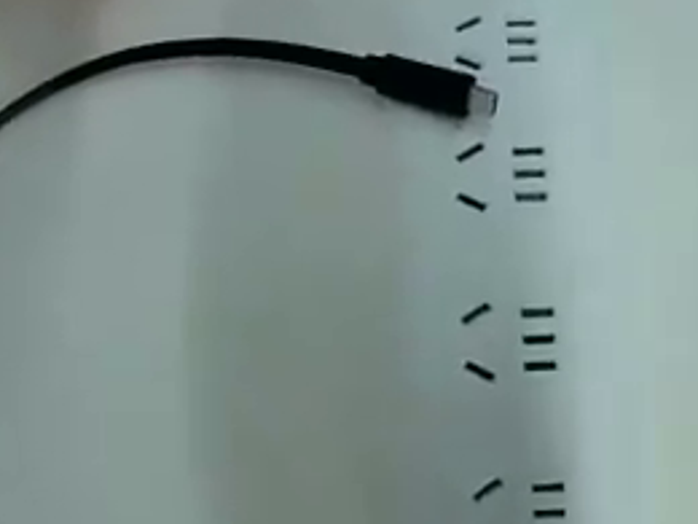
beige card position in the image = no beige card in this image
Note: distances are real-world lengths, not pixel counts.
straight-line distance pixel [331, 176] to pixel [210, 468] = 3.2 inches
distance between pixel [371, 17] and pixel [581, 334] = 4.3 inches
